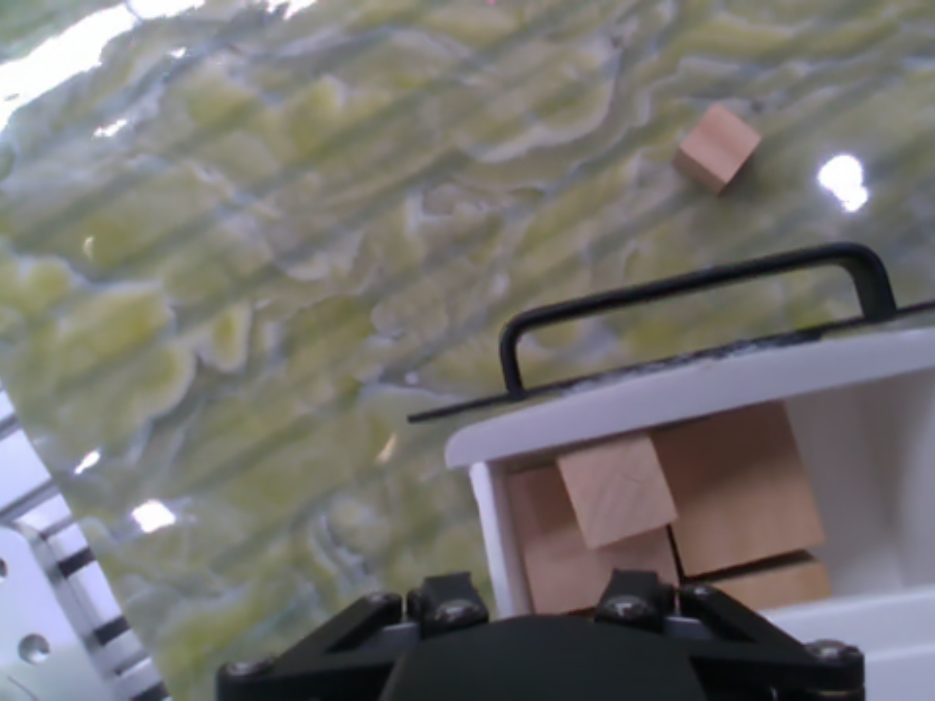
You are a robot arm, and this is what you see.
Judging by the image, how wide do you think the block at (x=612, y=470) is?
1.3 in
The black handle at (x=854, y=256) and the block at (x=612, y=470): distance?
4.8 in
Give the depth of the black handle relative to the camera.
12.9 in
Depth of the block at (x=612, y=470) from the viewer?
11.8 in
